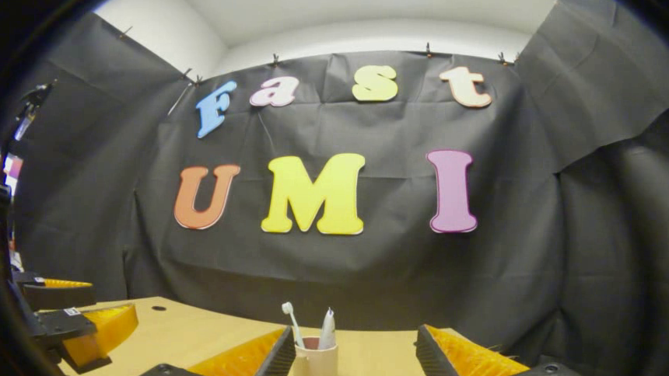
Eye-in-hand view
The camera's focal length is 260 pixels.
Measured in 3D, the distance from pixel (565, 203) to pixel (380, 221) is 27.2 inches.
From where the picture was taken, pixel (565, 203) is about 23.1 inches away.
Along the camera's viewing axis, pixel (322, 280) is 29.4 inches out.
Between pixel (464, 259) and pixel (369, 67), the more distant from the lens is pixel (369, 67).
